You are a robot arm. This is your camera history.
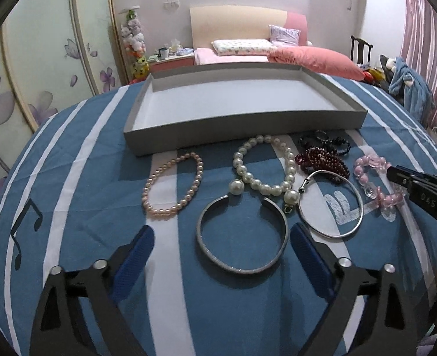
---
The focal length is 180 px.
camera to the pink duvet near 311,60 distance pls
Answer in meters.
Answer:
0.91
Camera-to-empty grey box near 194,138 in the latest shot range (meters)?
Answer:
0.18
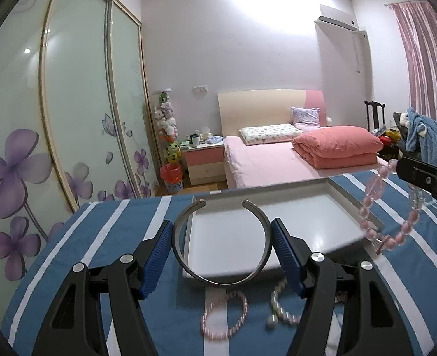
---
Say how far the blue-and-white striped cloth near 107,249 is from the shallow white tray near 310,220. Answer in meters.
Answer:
0.40
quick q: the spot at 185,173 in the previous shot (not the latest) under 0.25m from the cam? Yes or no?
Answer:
yes
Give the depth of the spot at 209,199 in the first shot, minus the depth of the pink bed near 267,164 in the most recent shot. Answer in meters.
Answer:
-1.20
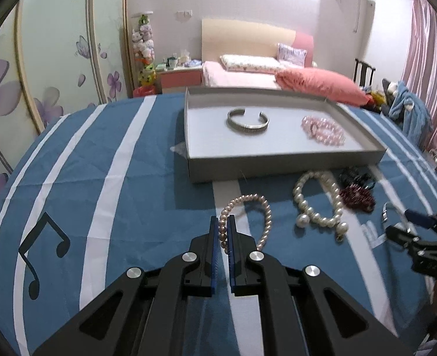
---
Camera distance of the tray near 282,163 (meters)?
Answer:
0.18
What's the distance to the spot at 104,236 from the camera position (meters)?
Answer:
0.14
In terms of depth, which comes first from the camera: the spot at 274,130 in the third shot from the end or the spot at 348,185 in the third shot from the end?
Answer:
spot at 348,185 in the third shot from the end
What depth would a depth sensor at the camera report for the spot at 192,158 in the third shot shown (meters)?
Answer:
0.16
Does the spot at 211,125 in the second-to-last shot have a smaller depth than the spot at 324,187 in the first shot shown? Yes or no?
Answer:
no
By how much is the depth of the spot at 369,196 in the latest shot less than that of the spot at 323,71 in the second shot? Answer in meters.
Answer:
1.74
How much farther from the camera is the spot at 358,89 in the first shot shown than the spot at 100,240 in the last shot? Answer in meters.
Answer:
0.20
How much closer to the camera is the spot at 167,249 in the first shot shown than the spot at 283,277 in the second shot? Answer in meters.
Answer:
0.09
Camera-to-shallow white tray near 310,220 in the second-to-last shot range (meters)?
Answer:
0.30
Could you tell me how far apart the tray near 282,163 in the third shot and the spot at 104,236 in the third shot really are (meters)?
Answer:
0.19
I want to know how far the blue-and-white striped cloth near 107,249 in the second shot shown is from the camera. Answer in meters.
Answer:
0.29
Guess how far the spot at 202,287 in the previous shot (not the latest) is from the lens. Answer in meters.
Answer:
0.21
